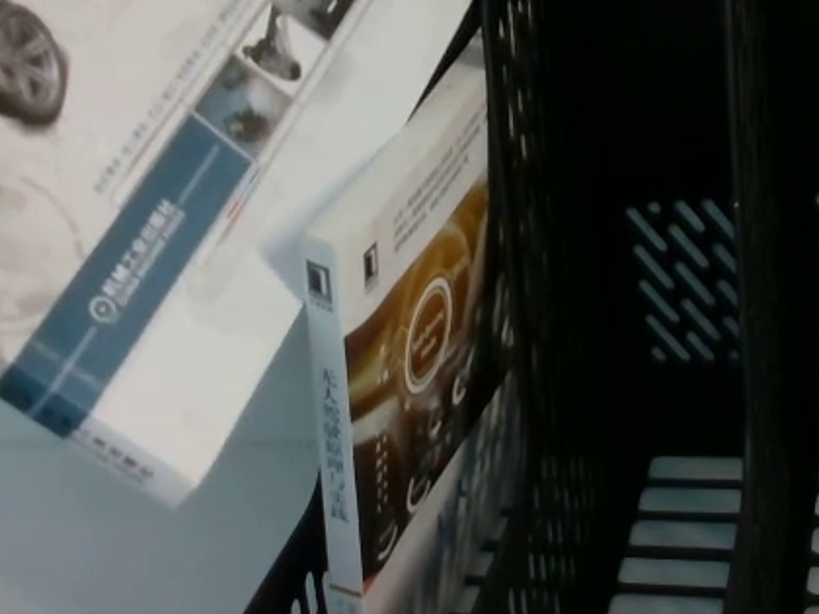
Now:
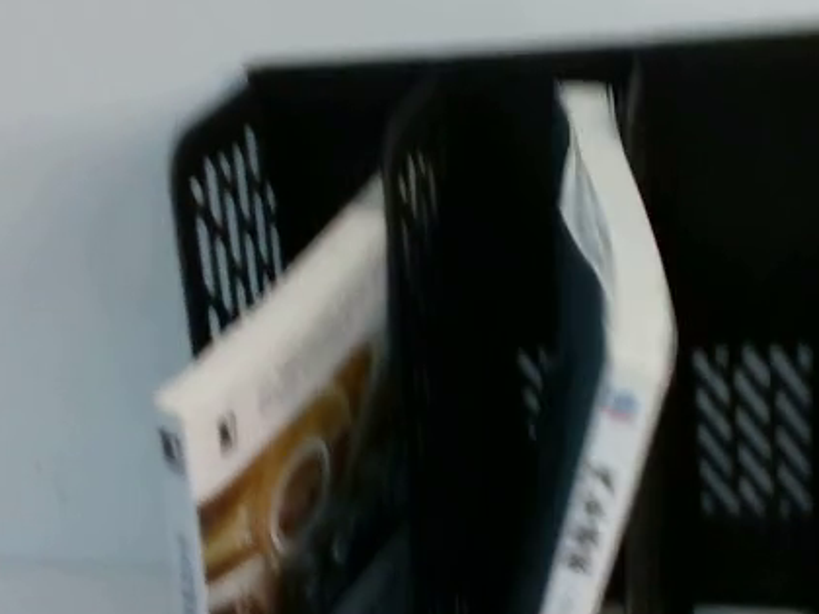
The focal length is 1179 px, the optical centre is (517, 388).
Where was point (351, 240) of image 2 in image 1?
[462, 77]
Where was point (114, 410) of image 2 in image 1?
hidden
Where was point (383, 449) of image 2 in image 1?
[501, 297]
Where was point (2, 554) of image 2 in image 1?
hidden
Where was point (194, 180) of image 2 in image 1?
hidden
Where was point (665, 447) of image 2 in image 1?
[791, 291]
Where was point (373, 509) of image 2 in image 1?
[493, 359]
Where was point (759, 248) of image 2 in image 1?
out of view
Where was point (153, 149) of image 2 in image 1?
hidden
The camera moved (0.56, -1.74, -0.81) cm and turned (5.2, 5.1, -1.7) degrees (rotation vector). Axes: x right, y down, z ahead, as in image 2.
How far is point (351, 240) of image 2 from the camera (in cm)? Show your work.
Match in image 1: (462, 77)
Lens distortion: small
Without the rotation = (462, 77) rotated by (-5.2, -5.1, 1.7) degrees = (366, 184)
Shift in y = 184 - 240 = -56 px
Pixels from centre = 184 - 388 = -204 px
Depth = (focal length * move down - pixels from centre * move ahead) / shift = (1179 * (-1.74) - (-204) * (-0.81)) / (-56) = (-2051.46 - 165.24) / (-56) = -2216.7 / (-56) = 39.6 cm
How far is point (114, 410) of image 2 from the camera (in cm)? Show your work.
Match in image 1: hidden, so can't triangulate
Estimated depth ~ 61.0 cm
